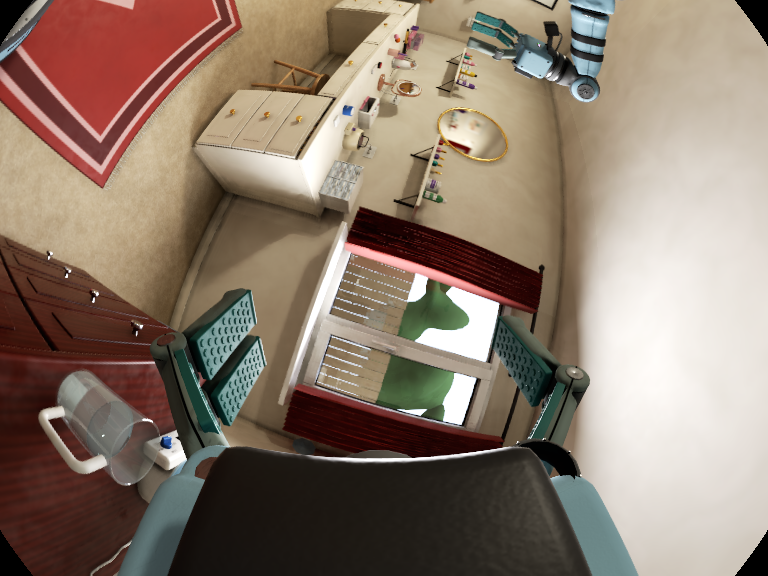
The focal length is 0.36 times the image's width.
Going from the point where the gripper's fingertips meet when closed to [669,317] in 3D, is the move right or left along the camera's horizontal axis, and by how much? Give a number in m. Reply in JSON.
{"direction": "right", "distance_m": 1.214}

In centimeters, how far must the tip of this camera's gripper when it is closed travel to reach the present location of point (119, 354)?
44.9

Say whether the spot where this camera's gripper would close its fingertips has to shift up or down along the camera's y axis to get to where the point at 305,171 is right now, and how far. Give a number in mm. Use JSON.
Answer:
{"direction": "up", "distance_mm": 563}

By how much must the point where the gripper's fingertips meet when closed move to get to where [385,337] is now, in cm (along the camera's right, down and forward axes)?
(1.2, 24.3, 131.4)

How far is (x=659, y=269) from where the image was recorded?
807mm

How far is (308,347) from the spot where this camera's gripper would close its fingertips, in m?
1.366

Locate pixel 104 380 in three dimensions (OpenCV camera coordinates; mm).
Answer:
(-386, 128, 219)

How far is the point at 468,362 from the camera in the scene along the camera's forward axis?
4.748 feet

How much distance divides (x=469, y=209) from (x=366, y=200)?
691mm

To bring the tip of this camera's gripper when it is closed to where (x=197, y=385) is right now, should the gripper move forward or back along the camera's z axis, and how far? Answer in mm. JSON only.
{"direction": "back", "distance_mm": 71}

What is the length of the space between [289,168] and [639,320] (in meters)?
1.832

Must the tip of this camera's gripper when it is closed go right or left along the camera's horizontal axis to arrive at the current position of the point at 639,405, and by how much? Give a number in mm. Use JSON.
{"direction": "right", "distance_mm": 1092}

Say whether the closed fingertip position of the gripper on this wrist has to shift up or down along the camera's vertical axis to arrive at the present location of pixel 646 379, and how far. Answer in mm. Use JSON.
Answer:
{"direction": "down", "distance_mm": 370}

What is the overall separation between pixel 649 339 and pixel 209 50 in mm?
2570

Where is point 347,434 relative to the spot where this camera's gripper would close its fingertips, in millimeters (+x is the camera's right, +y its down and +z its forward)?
(-172, 682, 1048)

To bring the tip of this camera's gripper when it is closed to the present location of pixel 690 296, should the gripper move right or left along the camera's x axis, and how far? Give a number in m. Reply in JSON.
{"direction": "right", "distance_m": 1.244}

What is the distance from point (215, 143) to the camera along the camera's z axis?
1078mm

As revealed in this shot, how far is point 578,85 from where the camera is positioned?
0.303 metres

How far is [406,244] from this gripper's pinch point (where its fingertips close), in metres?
1.295

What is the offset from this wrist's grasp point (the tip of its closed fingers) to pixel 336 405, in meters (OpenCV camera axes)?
(-0.228, 0.550, 1.105)
